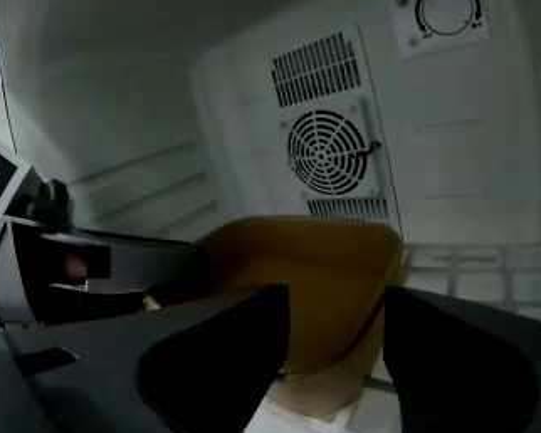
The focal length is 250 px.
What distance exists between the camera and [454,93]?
0.13 meters

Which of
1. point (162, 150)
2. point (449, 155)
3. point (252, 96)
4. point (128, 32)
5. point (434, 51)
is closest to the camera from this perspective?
point (434, 51)

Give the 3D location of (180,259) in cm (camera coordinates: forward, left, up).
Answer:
(17.1, 5.9, -2.9)

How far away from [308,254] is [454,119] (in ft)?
0.46

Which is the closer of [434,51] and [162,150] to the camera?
[434,51]

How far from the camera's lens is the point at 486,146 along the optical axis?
0.427 feet

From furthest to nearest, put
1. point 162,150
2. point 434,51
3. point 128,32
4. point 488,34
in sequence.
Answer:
1. point 162,150
2. point 128,32
3. point 434,51
4. point 488,34

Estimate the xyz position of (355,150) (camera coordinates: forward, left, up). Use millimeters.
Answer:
(192, -68, 53)

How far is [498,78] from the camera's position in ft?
0.34

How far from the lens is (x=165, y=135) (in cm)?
28.6

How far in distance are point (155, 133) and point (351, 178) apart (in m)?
0.22

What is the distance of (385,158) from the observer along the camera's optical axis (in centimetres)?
18.6

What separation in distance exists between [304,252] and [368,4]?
18.8 centimetres

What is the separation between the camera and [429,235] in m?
0.19

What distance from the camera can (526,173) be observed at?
0.385 ft

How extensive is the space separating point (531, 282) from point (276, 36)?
0.915 feet

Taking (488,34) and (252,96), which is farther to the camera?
(252,96)

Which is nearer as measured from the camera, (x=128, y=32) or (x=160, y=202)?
(x=128, y=32)

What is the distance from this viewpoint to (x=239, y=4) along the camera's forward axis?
16.9cm

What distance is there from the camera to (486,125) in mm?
124

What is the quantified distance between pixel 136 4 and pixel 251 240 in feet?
0.63

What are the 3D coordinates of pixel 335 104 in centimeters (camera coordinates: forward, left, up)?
(19.1, -5.2, 9.3)

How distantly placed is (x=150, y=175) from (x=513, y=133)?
33.9cm
